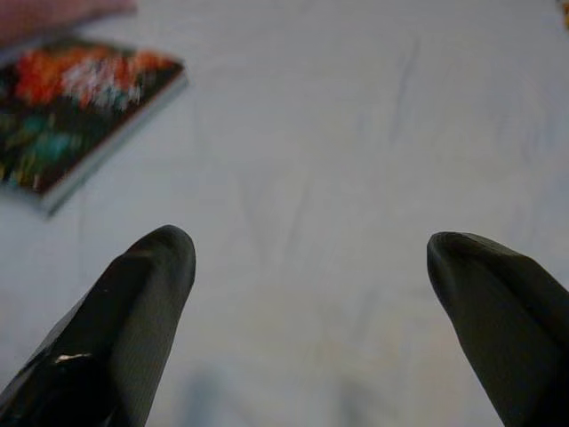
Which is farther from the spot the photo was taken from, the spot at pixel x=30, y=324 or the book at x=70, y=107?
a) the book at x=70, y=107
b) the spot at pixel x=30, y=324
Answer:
a) the book at x=70, y=107
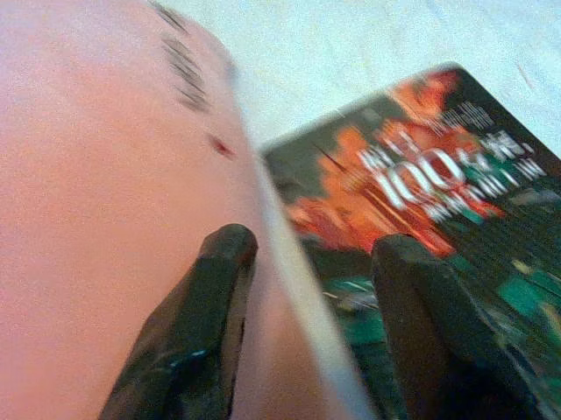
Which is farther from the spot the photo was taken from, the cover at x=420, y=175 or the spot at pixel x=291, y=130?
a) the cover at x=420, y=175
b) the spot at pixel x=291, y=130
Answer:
b) the spot at pixel x=291, y=130
